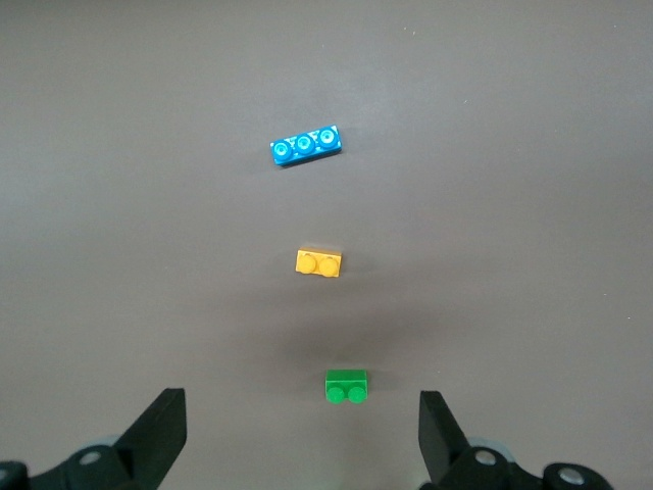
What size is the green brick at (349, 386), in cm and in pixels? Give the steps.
Actual size ≈ 6.5 cm
Opposite edges: (324, 386), (367, 386)
Size in the image = 367 - 324 = 43 px
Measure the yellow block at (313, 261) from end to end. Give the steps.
Actual size ≈ 6.4 cm
Opposite edges: (296, 260), (340, 265)
Size in the image = sqrt((340 - 296)^2 + (265 - 260)^2) = 44 px
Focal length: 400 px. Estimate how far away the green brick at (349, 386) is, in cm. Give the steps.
Depth = focal length * actual size / size in the image = 400 * 6.5 / 43 = 60.5 cm
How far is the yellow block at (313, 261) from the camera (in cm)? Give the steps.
Depth = focal length * actual size / size in the image = 400 * 6.4 / 44 = 58.2 cm
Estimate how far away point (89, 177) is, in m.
0.59
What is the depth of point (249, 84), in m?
0.56
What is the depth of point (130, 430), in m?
0.12
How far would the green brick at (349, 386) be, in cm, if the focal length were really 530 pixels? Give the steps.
Depth = focal length * actual size / size in the image = 530 * 6.5 / 43 = 80.1 cm
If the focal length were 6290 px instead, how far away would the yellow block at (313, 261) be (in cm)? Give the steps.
Depth = focal length * actual size / size in the image = 6290 * 6.4 / 44 = 914.9 cm
